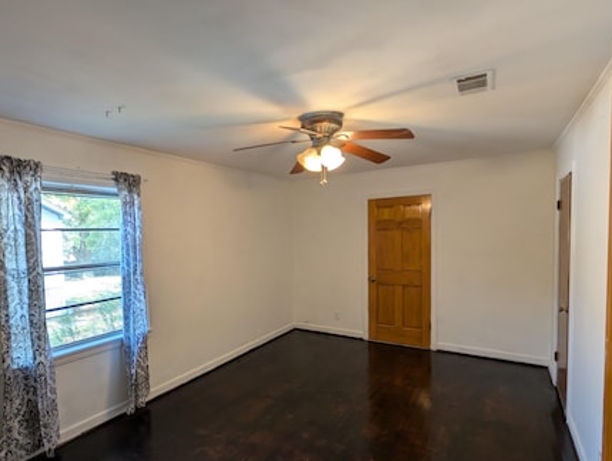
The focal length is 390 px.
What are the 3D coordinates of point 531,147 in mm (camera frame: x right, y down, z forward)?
(2266, -833, 4466)

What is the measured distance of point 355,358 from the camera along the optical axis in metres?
4.91

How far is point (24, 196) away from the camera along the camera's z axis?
247 cm

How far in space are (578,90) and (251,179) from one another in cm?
347

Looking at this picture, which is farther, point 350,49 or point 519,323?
point 519,323

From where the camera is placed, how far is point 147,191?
3570mm

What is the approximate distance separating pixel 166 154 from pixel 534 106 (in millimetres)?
3029

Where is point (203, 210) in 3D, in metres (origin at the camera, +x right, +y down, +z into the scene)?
(-1.19, -0.22, 4.29)

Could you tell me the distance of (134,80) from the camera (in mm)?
1963

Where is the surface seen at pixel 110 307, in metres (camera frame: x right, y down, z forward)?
(-1.78, 0.70, 3.27)

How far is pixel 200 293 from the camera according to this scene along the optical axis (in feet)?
13.9

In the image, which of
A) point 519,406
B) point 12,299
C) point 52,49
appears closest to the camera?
point 52,49

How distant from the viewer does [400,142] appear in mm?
3781

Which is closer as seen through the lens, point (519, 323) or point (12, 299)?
point (12, 299)

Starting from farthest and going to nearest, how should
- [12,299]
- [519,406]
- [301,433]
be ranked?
[519,406] > [301,433] > [12,299]

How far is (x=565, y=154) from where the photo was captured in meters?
3.88

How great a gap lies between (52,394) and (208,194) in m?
2.54

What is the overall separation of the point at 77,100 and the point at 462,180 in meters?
4.30

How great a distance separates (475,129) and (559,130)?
805 mm

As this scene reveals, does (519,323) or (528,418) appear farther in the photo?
(519,323)

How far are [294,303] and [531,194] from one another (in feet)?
11.2

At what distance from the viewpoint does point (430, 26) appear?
1673mm

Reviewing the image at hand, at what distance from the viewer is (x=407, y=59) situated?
1964mm
